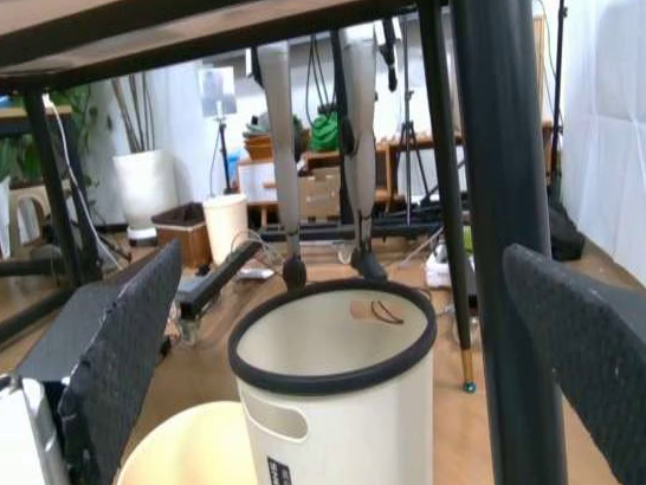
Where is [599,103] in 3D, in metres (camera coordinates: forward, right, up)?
(1.508, 1.053, 0.397)

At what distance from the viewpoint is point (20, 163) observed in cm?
244.5

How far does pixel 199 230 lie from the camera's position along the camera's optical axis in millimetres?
2118

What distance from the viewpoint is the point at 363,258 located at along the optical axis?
1694mm

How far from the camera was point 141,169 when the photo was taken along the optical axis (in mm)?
2522

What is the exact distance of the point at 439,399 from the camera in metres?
1.033

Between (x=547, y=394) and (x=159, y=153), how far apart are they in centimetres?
270.8

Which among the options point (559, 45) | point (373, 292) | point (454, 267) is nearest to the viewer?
point (373, 292)

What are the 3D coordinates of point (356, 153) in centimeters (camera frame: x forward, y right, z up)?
(171.4, 14.9, 29.5)

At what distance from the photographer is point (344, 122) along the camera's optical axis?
173.6 cm

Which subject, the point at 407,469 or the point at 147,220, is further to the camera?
the point at 147,220

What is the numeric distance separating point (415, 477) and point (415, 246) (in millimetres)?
1665

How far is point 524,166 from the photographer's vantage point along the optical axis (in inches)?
9.38

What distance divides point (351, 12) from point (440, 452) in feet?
2.554

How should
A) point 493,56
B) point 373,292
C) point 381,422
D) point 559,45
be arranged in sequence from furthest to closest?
1. point 559,45
2. point 373,292
3. point 381,422
4. point 493,56

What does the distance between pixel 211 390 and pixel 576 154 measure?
1711 mm

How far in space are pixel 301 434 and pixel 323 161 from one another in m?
2.008

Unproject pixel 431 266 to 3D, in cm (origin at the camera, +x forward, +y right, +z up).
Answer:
(161.3, 44.8, -7.7)

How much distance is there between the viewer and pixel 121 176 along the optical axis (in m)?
2.538

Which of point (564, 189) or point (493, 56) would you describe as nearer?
point (493, 56)

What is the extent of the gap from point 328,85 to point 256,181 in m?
0.677

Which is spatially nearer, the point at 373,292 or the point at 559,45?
the point at 373,292

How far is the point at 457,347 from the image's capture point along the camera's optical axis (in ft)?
3.974
